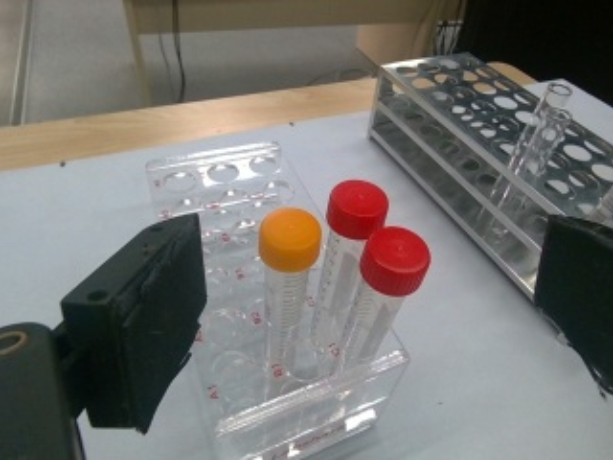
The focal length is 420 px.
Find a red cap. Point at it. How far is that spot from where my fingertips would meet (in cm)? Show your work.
Where the fingertips would meet: pixel (365, 253), depth ~ 11.2 cm
Red cap: pixel (397, 257), depth ~ 12.6 cm
Ahead = object depth - fingertip depth = 12.6 - 11.2 = 1.4 cm
Right of the fingertips ~ 1.1 cm
Down from the fingertips ~ 0.2 cm
Straight-line distance = sqrt(ahead**2 + right**2 + down**2) = sqrt(1.4**2 + 1.1**2 + 0.2**2) = 1.8 cm
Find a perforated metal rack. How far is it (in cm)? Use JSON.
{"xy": [453, 110], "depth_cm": 31.2}
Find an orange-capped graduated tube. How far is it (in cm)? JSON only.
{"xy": [290, 227], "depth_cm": 13.8}
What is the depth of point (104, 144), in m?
0.383
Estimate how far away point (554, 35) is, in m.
1.166
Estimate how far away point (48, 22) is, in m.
2.196
